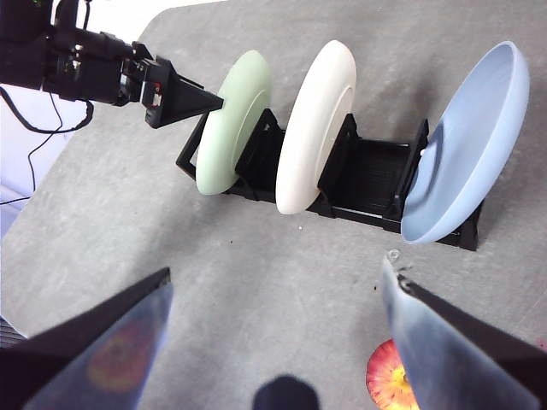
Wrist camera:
In which lateral direction, left or right, does the plate at (323,102) sit relative to the gripper? -> right
Compute the depth of the plate at (323,102) in camera coordinates. (Unit: cm) Digits only. -> 35.5
need the TCP aimed at the plate at (323,102), camera frame up or down? -> up
